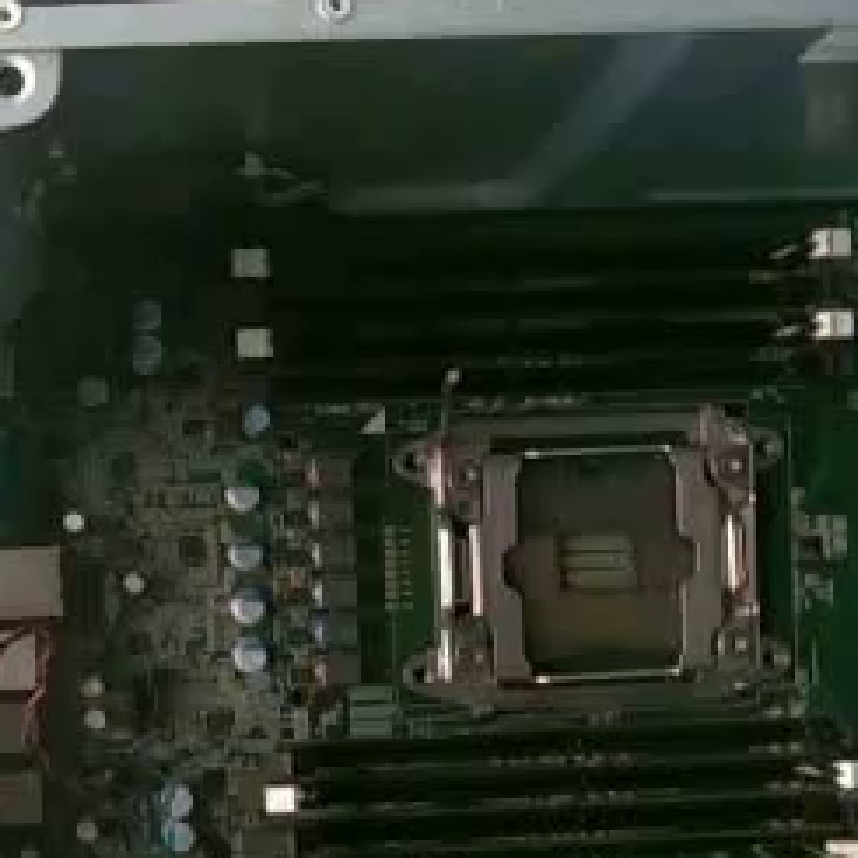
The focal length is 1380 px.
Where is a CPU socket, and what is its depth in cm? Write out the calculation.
Pixel: (600, 537)
Edges: (437, 560), (756, 554)
Size in the image = √((756 - 437)² + (560 - 554)²) = 319 px
Actual size ≈ 8.3 cm
Depth = focal length · actual size / size in the image = 1380 · 8.3 / 319 = 35.9 cm
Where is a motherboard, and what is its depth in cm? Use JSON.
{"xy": [537, 653], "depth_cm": 36.0}
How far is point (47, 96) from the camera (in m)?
0.21
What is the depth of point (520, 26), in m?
0.21
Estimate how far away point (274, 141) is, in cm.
29.6
